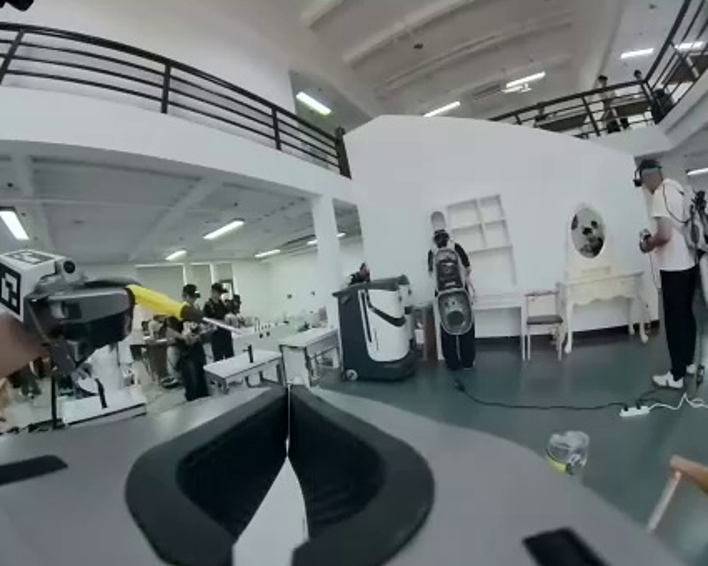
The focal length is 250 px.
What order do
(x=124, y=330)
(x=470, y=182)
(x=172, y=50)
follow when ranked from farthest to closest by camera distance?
(x=470, y=182) → (x=172, y=50) → (x=124, y=330)

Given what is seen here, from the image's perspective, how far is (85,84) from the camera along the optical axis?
0.951 meters

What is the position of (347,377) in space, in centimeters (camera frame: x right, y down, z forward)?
(-4.9, 103.6, 273.3)

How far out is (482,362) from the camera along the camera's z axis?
2.734 metres

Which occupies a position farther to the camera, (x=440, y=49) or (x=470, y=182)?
(x=440, y=49)

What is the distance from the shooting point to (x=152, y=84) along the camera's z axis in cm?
144.2

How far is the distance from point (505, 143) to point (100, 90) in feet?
14.561

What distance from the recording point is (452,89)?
5884 mm

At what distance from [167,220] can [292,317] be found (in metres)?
4.957

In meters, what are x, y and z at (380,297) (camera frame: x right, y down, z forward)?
(0.275, 0.146, 2.631)

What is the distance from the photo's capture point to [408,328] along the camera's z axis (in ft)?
9.558

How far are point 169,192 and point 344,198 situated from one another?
96.59 inches

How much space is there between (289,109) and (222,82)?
1301 mm

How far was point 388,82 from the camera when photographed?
17.535ft

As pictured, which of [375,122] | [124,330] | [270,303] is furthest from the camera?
[270,303]

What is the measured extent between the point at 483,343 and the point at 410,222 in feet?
6.203

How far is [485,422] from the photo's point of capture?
168.4 centimetres

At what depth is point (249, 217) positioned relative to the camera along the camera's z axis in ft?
13.303

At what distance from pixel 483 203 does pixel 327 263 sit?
2124 millimetres

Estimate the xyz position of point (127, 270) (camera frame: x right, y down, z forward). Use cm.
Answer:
(-558.5, -22.5, 466.0)

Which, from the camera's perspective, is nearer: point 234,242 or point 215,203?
point 215,203

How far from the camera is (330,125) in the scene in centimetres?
576.8
